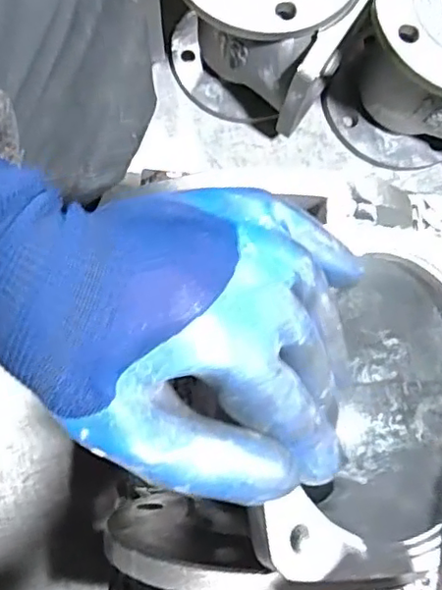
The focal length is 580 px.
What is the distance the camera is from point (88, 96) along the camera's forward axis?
0.294m

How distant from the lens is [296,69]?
502 millimetres

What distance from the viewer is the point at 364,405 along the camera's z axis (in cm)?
37.0

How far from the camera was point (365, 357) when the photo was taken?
1.217ft

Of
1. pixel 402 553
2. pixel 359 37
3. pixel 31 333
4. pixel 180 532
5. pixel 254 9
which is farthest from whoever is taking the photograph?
pixel 359 37

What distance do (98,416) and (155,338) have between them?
1.24 inches

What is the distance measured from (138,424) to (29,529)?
0.510m

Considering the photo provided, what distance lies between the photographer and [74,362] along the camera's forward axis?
0.608ft

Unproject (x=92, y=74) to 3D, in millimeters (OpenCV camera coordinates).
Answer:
(-65, -112, 287)

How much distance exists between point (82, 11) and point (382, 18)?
1.063ft

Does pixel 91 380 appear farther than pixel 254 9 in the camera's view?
No

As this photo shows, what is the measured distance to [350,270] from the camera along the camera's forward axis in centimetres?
25.0

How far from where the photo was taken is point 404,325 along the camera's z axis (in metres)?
0.348

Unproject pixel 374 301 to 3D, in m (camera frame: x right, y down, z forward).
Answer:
(0.093, 0.003, 0.358)

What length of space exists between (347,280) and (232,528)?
0.148 metres

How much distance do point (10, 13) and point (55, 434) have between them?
47.9cm

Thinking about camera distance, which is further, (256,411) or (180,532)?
(180,532)

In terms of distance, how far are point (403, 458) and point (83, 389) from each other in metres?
0.220

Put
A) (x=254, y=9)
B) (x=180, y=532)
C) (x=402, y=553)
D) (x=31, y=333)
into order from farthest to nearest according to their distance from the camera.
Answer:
(x=254, y=9) → (x=180, y=532) → (x=402, y=553) → (x=31, y=333)

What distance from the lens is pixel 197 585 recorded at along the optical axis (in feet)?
0.875

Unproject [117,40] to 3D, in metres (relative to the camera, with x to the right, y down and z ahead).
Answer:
(-0.052, -0.127, 0.282)

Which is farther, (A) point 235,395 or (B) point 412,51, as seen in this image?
(B) point 412,51

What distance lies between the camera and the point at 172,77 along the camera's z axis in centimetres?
67.1
